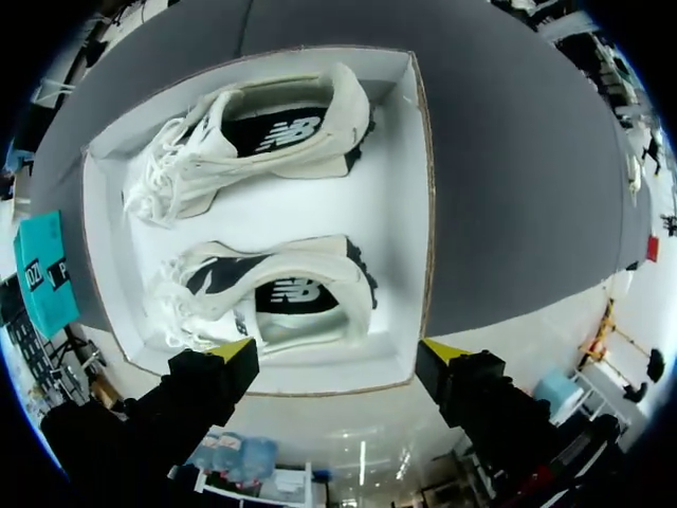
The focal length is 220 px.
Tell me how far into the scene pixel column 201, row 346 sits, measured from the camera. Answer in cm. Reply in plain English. The camera sees pixel column 201, row 346 at a depth of 17.7 cm.
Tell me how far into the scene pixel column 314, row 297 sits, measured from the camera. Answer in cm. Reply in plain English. The camera sees pixel column 314, row 297 at a depth of 21.3 cm.
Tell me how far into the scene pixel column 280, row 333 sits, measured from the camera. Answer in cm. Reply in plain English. The camera sees pixel column 280, row 333 at a depth of 19.8 cm.
